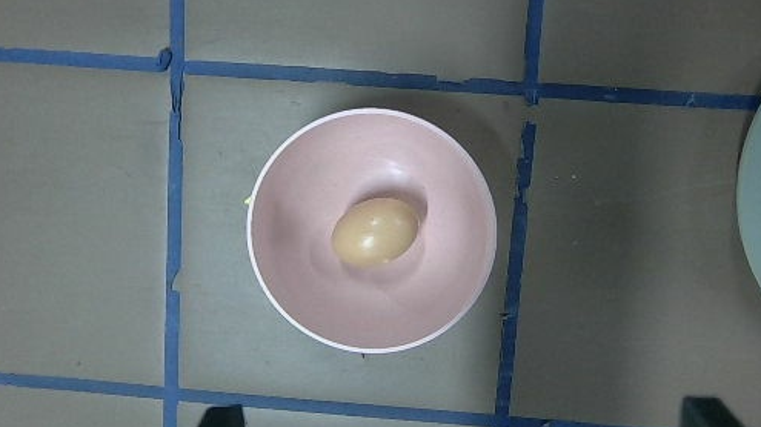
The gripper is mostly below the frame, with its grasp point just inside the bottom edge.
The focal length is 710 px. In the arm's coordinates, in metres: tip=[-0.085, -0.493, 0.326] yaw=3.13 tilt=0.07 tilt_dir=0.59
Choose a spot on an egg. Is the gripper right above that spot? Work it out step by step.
Egg: pixel (375, 234)
Spot straight below the gripper: (447, 187)
Gap right in the picture: about -0.046 m
Gap up in the picture: about -0.028 m
Picture right, in the arm's axes = (cos(yaw), sin(yaw)) = (cos(3.13), sin(3.13)) = (-1.000, 0.012)
Picture up, in the arm's axes = (-sin(yaw), cos(yaw)) = (-0.012, -1.000)
Move = gap right * picture right + gap up * picture up = -0.046 * (-1.000, 0.012) + (-0.028) * (-0.012, -1.000) = (0.046, 0.027) m
Goal = tip + move = (-0.085, -0.493) + (0.046, 0.027) = (-0.039, -0.466) m
Distance to move = sqrt(0.046^2 + 0.027^2) = 0.053 m
Lined up (within 0.02 m)? 0.053 >= 0.02, so no
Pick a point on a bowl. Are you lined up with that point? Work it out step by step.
Bowl: pixel (292, 258)
Spot straight below the gripper: (447, 187)
Gap right in the picture: about -0.101 m
Gap up in the picture: about -0.046 m
Picture right, in the arm's axes = (cos(yaw), sin(yaw)) = (cos(3.13), sin(3.13)) = (-1.000, 0.012)
Picture up, in the arm's axes = (-sin(yaw), cos(yaw)) = (-0.012, -1.000)
Move = gap right * picture right + gap up * picture up = -0.101 * (-1.000, 0.012) + (-0.046) * (-0.012, -1.000) = (0.102, 0.045) m
Goal = tip + move = (-0.085, -0.493) + (0.102, 0.045) = (0.017, -0.448) m
Distance to move = sqrt(0.102^2 + 0.045^2) = 0.111 m
Lined up (within 0.02 m)? 0.111 >= 0.02, so no
